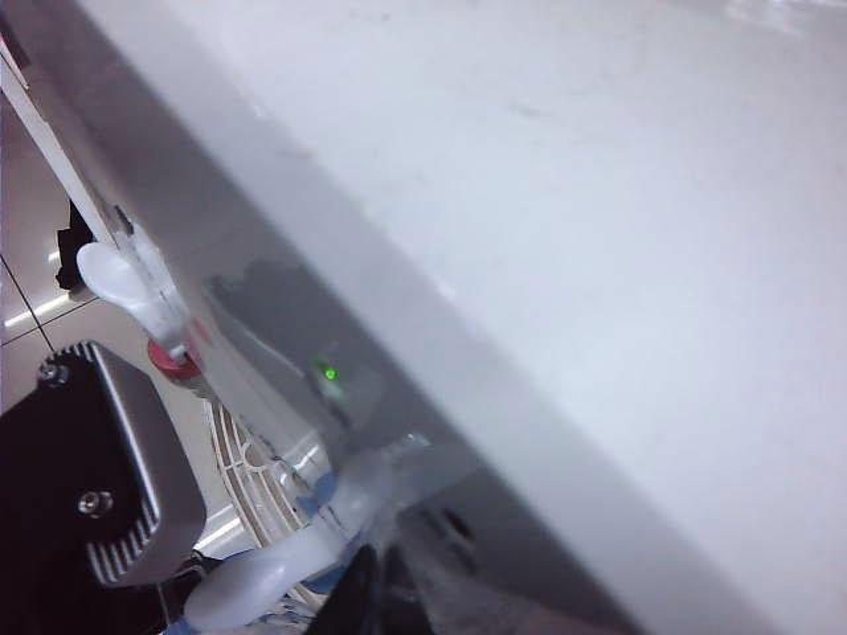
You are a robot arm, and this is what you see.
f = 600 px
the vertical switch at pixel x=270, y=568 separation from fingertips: 112 millimeters.
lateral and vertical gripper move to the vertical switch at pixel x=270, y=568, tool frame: Left by 43 millimeters / down by 86 millimeters.
